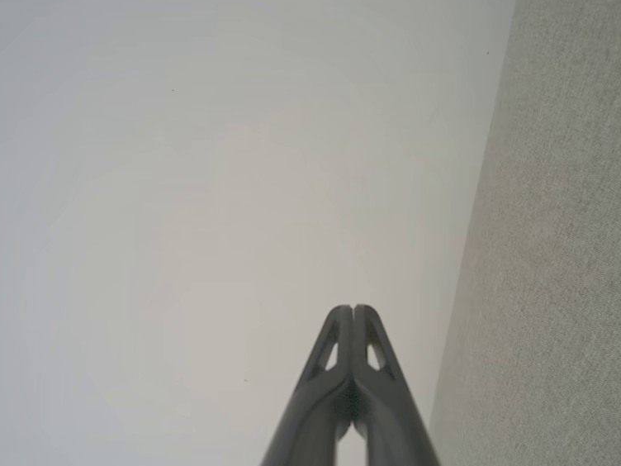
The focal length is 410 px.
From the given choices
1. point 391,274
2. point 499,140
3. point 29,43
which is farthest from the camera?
point 391,274

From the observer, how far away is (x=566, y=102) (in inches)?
8.45

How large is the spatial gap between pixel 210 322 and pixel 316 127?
1.126 feet

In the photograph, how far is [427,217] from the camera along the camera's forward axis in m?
0.614

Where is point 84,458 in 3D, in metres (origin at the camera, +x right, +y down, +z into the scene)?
(-0.419, 0.422, 0.781)

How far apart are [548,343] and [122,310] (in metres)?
0.625

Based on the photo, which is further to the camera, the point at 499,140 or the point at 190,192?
the point at 190,192

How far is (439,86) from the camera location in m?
0.532

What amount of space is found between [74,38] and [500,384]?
585 millimetres

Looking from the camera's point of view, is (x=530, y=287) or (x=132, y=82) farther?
(x=132, y=82)

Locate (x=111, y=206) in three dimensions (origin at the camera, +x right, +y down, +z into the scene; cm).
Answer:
(-27.2, -3.6, 59.6)

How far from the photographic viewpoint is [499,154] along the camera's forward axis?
12.59 inches

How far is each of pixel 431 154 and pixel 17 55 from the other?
533mm

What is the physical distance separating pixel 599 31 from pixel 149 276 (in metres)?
0.607

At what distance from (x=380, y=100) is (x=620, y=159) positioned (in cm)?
40.4

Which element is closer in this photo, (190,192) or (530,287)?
(530,287)

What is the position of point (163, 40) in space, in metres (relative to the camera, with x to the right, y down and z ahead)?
(-0.175, -0.231, 0.516)

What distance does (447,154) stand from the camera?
1.877 feet

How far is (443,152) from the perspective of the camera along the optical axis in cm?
57.0

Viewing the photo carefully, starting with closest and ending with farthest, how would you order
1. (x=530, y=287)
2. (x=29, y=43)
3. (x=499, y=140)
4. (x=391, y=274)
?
(x=530, y=287) → (x=499, y=140) → (x=29, y=43) → (x=391, y=274)

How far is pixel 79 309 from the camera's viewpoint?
665mm

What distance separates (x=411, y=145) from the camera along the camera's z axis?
0.567 meters

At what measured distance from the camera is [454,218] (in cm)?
61.3
